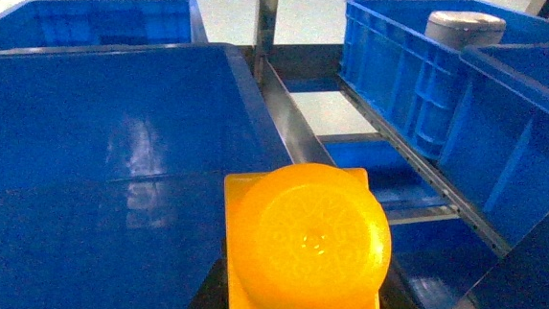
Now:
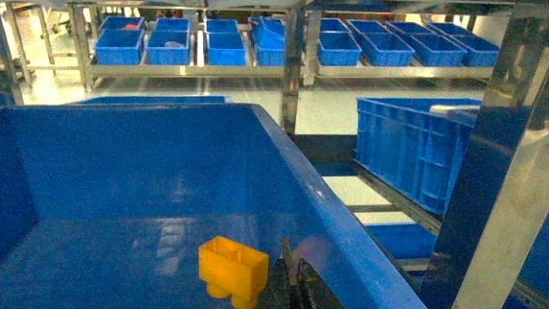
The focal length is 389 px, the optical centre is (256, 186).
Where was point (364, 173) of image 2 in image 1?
[350, 91]
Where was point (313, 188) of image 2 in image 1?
hidden
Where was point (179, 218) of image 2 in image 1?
[147, 178]
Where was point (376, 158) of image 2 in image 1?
[364, 78]
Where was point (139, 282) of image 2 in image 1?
[108, 278]
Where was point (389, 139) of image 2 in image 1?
[382, 60]
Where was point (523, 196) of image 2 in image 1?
out of view
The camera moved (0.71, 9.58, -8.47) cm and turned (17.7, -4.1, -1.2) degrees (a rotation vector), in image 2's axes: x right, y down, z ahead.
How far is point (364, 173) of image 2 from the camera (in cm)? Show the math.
Same point in image 1: (350, 91)
Lens distortion: small
Corrected for the turn = (350, 91) rotated by (-17.7, 4.1, 1.2) degrees = (378, 215)
Shift in y = 215 - 173 = 42 px
Pixels from centre = 215 - 186 = 29 px
Depth = (focal length × move down - pixels from centre × move ahead) / shift = (389 × 9.58 - 29 × (-8.47)) / 42 = (3726.62 - (-245.63)) / 42 = 3972.25 / 42 = 94.6 cm
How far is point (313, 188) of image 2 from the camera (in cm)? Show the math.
Same point in image 1: hidden, so can't triangulate
Depth ≈ 23.9 cm
